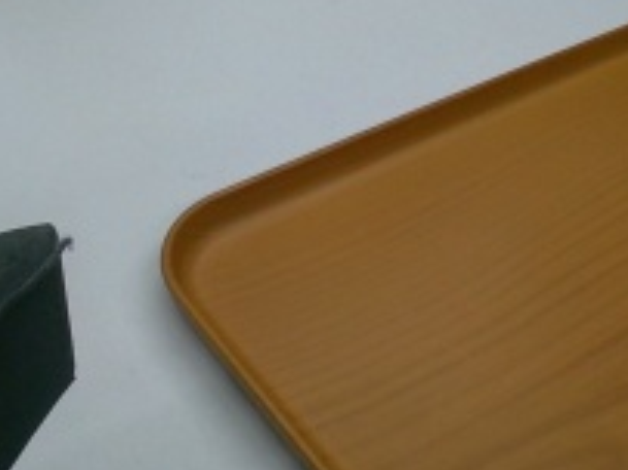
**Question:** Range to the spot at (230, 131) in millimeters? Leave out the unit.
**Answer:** 291

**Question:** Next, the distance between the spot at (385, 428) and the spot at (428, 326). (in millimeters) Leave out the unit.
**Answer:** 40

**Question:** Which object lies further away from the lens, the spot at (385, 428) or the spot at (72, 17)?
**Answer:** spot at (72, 17)

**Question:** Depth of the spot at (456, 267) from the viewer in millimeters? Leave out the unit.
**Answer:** 231

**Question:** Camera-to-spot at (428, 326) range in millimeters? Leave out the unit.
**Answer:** 211

